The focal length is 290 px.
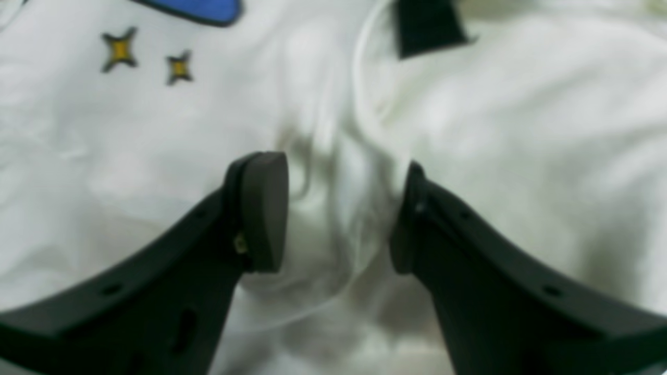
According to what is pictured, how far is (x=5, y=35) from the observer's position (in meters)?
0.186
